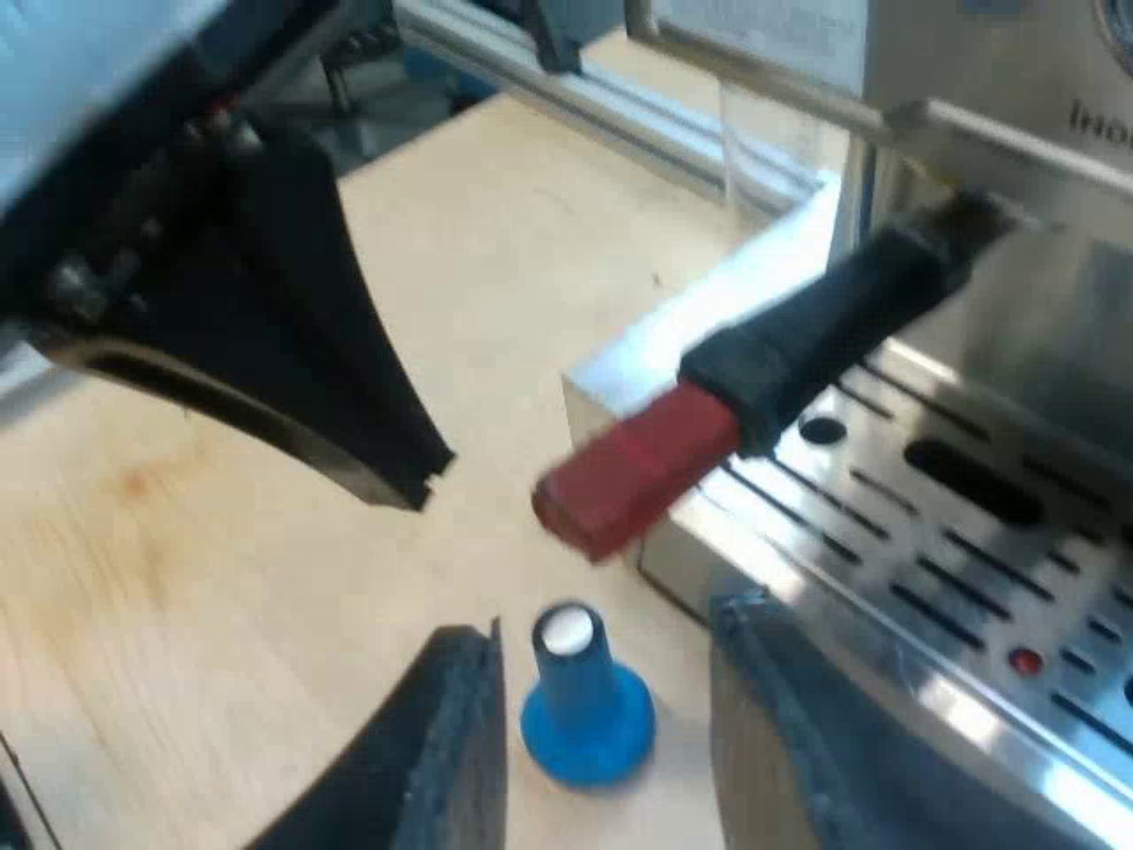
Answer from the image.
Is the blue tamper located at x=583, y=698 small enough across to fit a 8cm opening?
a: Yes
b: No
a
how far apart the drip tray located at x=955, y=549 and the metal rail located at x=583, y=89
a: 25.2cm
b: 41.2cm
b
depth of the blue tamper located at x=583, y=698
a: 10.6cm
b: 16.1cm
c: 24.4cm
d: 37.0cm
d
For this image, determine the depth of the table located at x=160, y=585.
a: 48.1cm
b: 97.9cm
c: 23.7cm
d: 199.1cm
a
